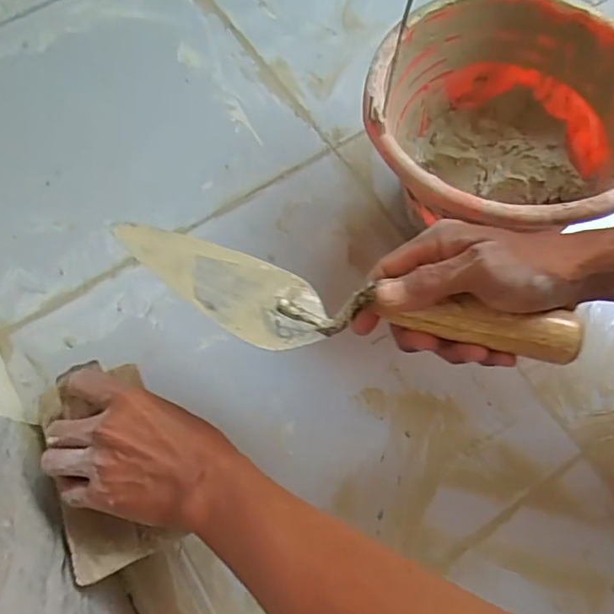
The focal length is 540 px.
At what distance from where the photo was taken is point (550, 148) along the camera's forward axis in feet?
1.627

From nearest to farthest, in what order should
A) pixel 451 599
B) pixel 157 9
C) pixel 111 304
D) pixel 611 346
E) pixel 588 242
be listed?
1. pixel 451 599
2. pixel 588 242
3. pixel 611 346
4. pixel 111 304
5. pixel 157 9

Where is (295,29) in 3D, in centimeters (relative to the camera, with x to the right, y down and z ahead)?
(-1.1, -34.2, 67.4)

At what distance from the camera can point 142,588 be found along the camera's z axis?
1.467ft

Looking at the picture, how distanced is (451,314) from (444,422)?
18.3cm

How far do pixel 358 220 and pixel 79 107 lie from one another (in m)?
0.351

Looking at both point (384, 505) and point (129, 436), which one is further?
point (384, 505)

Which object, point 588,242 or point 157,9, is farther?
point 157,9

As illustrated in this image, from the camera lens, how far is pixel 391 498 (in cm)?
46.0

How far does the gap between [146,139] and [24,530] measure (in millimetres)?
418

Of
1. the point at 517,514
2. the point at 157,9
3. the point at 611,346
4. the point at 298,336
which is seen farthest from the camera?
the point at 157,9

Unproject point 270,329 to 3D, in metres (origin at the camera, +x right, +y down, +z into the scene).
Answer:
(-0.023, 0.015, 0.362)

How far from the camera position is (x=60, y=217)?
602 mm

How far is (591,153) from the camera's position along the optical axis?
0.493 m

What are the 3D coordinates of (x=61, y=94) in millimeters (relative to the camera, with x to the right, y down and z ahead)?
(-279, -245, 652)

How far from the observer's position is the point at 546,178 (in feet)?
1.618

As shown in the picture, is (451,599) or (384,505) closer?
(451,599)

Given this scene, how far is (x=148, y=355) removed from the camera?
529mm

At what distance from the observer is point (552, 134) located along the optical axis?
19.74 inches

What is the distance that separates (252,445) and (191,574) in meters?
0.110

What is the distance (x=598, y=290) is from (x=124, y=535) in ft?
1.209

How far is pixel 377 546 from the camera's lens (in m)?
0.279

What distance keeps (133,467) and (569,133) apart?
47.9 centimetres
